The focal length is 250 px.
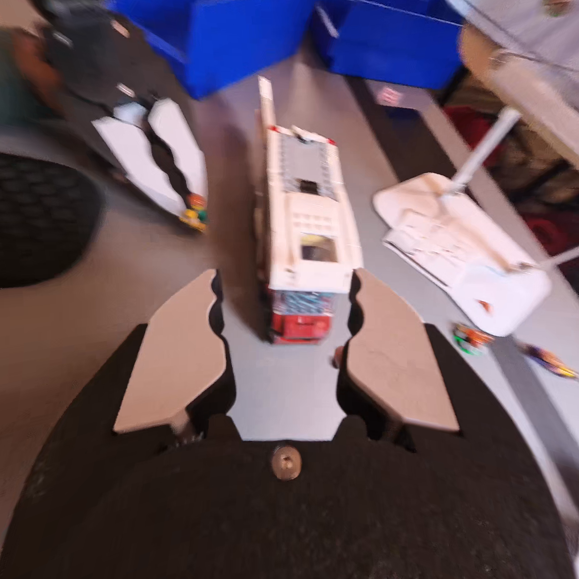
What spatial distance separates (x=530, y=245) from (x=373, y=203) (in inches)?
10.07

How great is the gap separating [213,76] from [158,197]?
0.243 meters

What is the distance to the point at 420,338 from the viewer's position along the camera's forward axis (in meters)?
0.084

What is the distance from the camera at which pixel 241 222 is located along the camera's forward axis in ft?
0.899

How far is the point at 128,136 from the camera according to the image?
200mm

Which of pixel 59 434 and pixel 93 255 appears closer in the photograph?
pixel 59 434

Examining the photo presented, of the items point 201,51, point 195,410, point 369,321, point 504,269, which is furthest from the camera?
point 504,269

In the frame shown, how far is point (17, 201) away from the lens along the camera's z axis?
0.206m

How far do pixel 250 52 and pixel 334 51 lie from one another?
16.5 centimetres

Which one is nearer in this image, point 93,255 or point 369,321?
point 369,321

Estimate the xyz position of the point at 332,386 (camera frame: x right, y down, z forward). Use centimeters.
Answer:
(3.7, 8.5, 22.2)

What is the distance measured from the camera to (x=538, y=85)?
19.2 centimetres

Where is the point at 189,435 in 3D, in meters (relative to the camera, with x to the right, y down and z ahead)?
(-0.026, 0.038, 0.066)

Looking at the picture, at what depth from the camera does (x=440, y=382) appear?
0.229 ft

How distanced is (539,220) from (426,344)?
1.696 metres

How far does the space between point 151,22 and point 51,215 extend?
410mm

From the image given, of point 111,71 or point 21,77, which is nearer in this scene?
point 111,71

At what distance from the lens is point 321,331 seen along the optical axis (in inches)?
8.03

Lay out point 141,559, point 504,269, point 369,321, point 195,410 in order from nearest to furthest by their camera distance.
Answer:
point 141,559 < point 195,410 < point 369,321 < point 504,269

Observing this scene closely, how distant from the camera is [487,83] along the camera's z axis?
23.2 centimetres

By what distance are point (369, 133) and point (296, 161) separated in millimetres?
273

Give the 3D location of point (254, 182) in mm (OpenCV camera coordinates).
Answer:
(-43, -130, 305)

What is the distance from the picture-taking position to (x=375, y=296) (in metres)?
0.103
